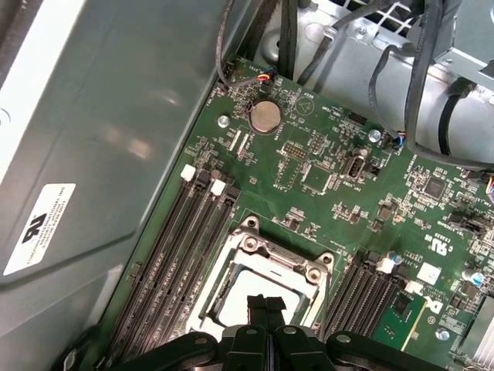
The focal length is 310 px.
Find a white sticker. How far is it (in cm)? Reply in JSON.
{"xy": [49, 209], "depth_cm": 9.5}
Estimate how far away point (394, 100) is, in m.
0.217
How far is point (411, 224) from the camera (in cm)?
20.3
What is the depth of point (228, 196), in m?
0.185
